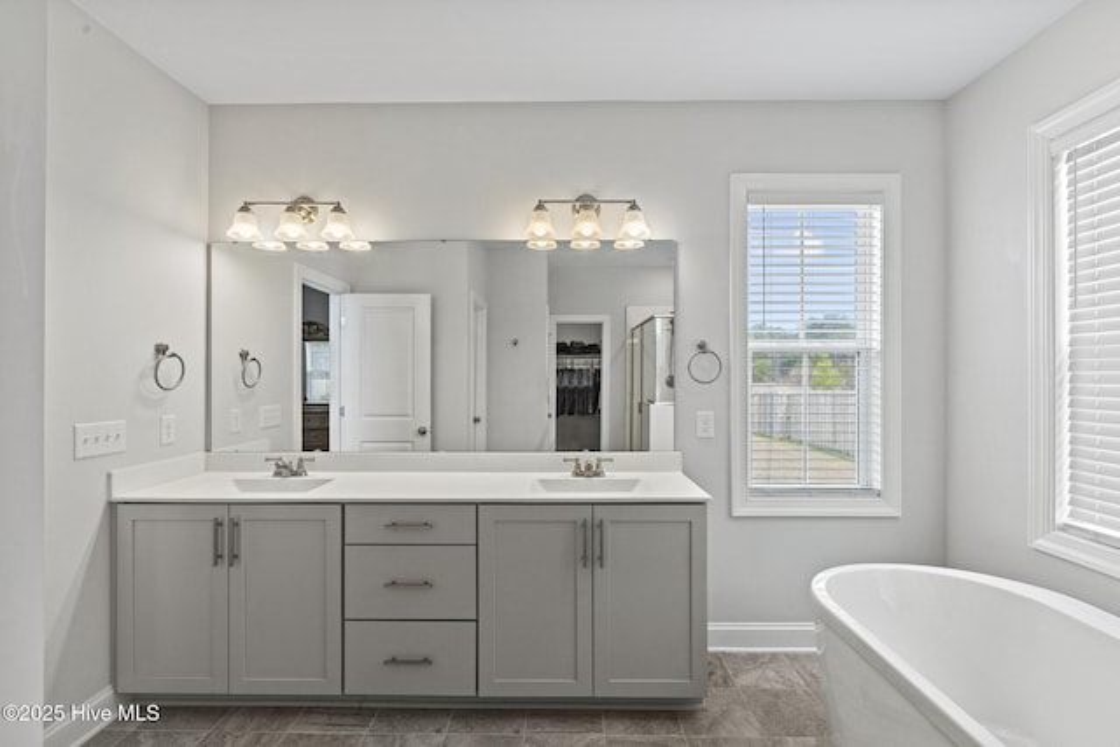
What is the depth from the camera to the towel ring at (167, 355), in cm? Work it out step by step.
Edge pixels: (168, 344), (168, 392)
True span across the view: about 19.9 cm
Apparent span = 392 - 344 = 48 px
Focal length: about 680 px
Depth = focal length * true span / apparent span = 680 * 19.9 / 48 = 281.9 cm
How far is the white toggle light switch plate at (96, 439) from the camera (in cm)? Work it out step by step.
Edge pixels: (73, 442), (126, 437)
True span across the view: about 19.0 cm
Apparent span = sqrt((126 - 73)^2 + (442 - 437)^2) = 53 px
Depth = focal length * true span / apparent span = 680 * 19.0 / 53 = 243.8 cm
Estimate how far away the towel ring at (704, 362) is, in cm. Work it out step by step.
Edge pixels: (704, 340), (704, 385)
True span across the view: about 21.0 cm
Apparent span = 385 - 340 = 45 px
Depth = focal length * true span / apparent span = 680 * 21.0 / 45 = 317.3 cm
